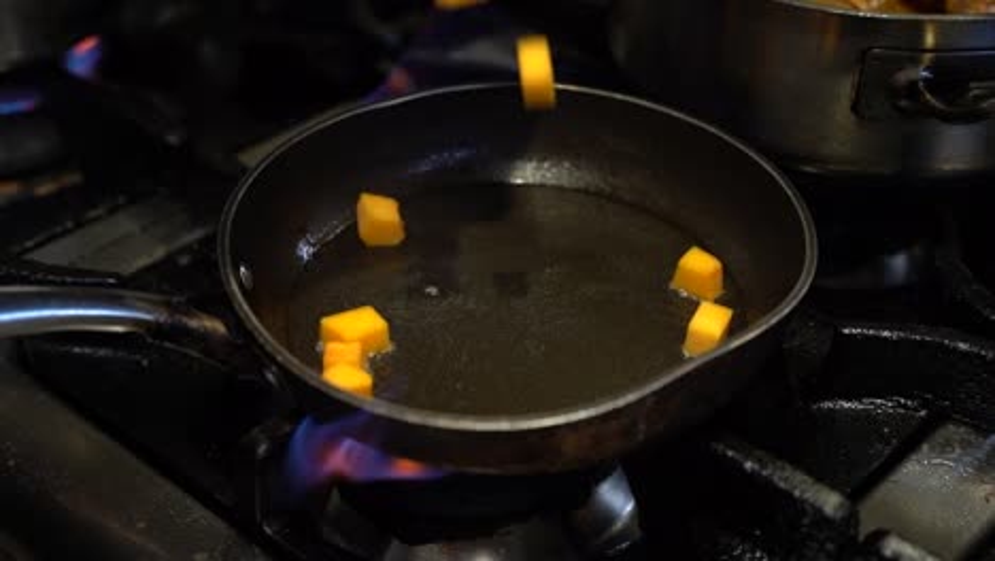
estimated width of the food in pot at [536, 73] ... 0.6 inches
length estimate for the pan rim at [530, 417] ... 8.7 inches
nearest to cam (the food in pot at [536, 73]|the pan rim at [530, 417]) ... the pan rim
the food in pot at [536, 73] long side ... 1.4 inches
